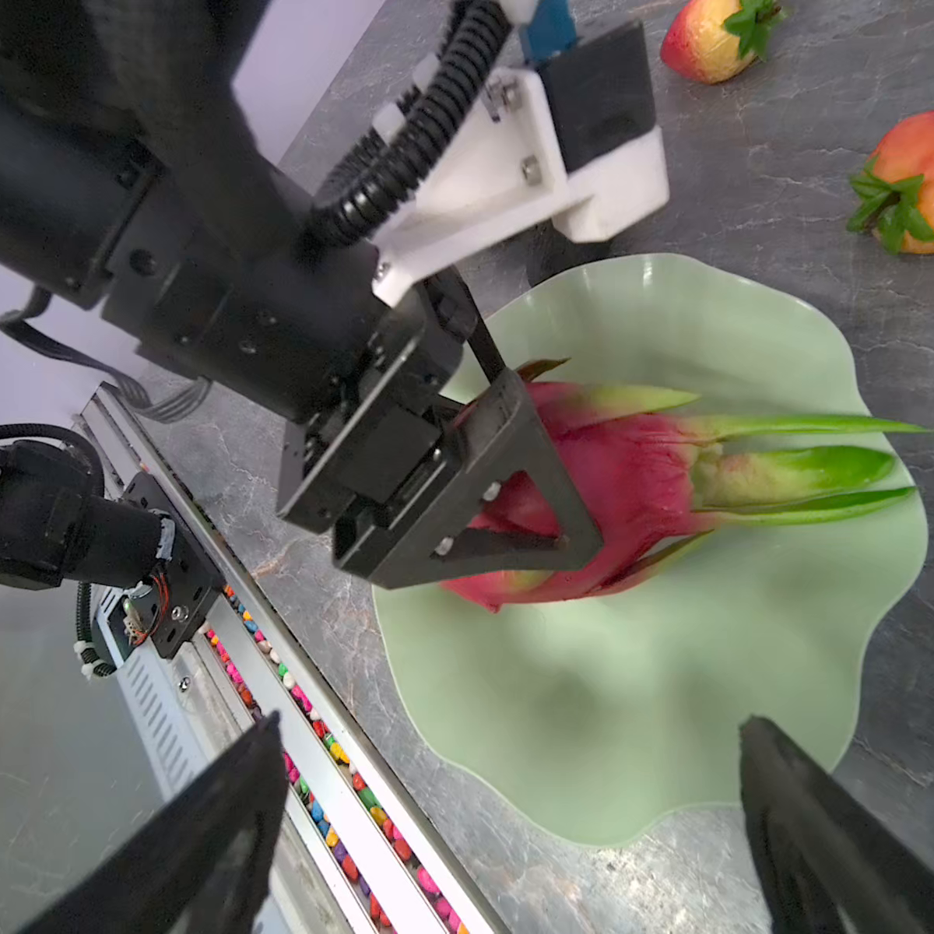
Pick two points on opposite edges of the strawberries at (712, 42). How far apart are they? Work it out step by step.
Actual size ≈ 6.2 cm
Edges: (663, 42), (767, 42)
Apparent size = 767 - 663 = 104 px
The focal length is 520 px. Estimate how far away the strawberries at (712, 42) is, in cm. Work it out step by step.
Depth = focal length × actual size / apparent size = 520 × 6.2 / 104 = 31.0 cm
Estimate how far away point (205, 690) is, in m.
0.38
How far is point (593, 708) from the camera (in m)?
0.23
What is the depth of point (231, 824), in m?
0.08
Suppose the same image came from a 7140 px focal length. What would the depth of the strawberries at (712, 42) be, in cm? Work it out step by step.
Depth = focal length × actual size / apparent size = 7140 × 6.2 / 104 = 425.7 cm
